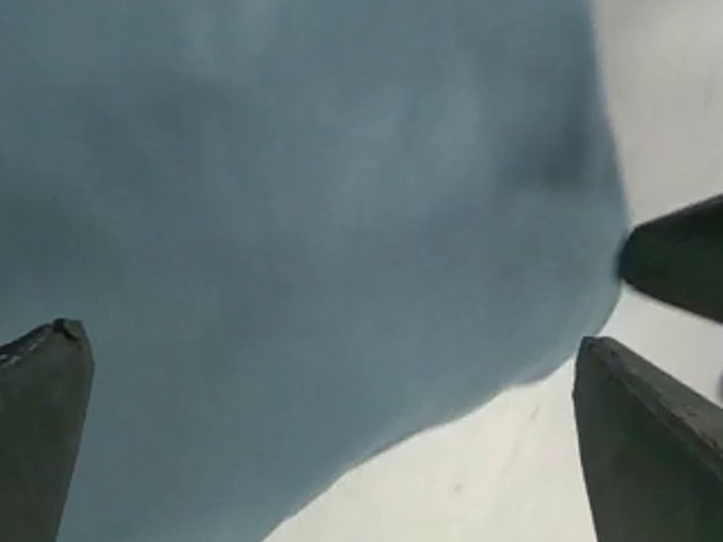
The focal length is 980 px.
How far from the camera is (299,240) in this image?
268mm

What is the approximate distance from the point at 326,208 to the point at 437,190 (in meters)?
0.04

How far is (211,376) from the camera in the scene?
0.26 m

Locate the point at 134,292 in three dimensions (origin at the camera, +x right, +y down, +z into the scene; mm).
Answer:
(-56, 5, 241)

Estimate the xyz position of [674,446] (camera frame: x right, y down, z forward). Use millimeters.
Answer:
(32, 18, 100)

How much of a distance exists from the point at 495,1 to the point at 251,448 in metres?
0.15

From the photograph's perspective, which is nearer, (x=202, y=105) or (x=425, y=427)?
(x=202, y=105)

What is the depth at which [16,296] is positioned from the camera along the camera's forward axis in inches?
8.73

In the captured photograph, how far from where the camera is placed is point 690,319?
1.450 ft

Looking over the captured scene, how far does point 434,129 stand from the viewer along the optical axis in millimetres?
289

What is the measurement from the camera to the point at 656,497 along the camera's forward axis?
10.7 centimetres

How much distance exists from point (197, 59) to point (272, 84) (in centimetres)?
2.3

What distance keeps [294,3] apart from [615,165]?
0.16 meters

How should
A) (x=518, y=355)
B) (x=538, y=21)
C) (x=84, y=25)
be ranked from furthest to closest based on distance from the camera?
(x=518, y=355)
(x=538, y=21)
(x=84, y=25)

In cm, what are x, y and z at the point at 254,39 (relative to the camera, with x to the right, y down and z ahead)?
(-2.7, -5.9, 24.8)

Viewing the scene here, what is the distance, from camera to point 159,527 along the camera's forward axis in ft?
0.85

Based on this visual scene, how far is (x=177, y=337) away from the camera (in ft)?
0.83

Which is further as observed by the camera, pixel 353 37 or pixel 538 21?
pixel 538 21

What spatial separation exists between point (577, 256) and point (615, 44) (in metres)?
0.08

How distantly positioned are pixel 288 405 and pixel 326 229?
0.05 metres

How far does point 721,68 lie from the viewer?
407 millimetres

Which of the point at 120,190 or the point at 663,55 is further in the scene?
the point at 663,55

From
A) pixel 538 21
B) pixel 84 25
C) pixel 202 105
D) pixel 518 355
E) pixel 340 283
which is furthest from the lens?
pixel 518 355
